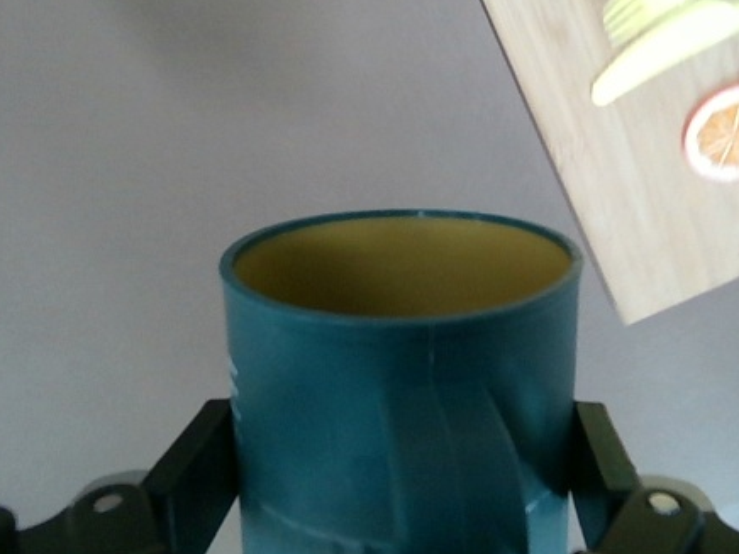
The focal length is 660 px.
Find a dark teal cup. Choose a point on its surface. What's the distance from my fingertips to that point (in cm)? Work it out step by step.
Where the fingertips would meet: at (404, 448), depth ≈ 16.4 cm
Dark teal cup: at (404, 337), depth ≈ 10.6 cm
Forward = object depth − fingertip depth = 10.6 − 16.4 = -5.8 cm
Right of the fingertips ≈ 0.4 cm
Down from the fingertips ≈ -4.0 cm
Total distance = √(forward² + right² + down²) = √((-5.8)² + 0.4² + (-4.0)²) = 7.1 cm
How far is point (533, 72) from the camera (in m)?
0.335
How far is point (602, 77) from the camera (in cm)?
33.9
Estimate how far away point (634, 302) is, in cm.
42.5
